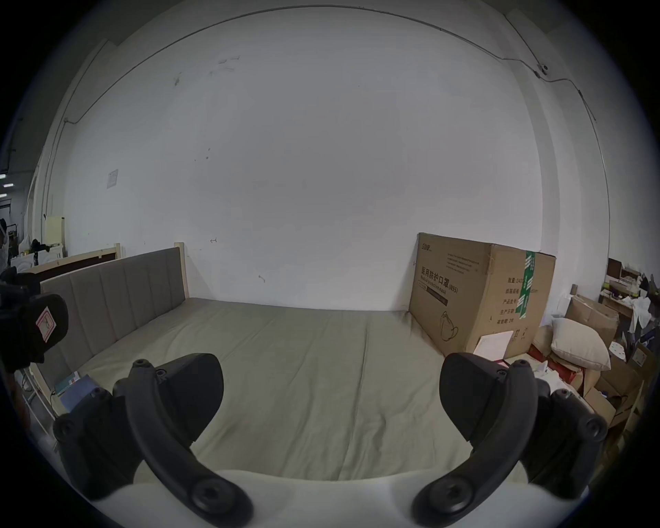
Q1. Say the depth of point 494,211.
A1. I'd estimate 40.4 inches.

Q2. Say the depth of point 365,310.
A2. I'd estimate 45.7 inches.

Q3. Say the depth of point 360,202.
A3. I'd estimate 40.9 inches.

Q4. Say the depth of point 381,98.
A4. I'd estimate 35.2 inches.

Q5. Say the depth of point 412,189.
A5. I'd estimate 40.1 inches.

